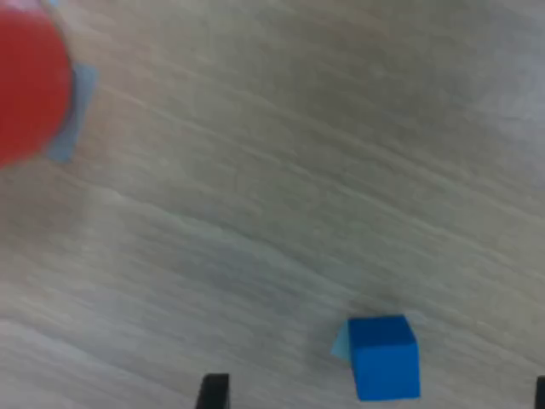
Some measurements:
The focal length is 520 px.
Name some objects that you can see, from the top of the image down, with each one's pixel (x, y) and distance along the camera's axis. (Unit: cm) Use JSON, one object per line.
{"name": "red round object", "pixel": [36, 73], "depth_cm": 18.0}
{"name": "blue tape piece", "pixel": [61, 148], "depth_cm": 22.5}
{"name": "blue tape piece", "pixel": [341, 348], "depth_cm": 24.1}
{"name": "blue cube", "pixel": [384, 350], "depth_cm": 21.4}

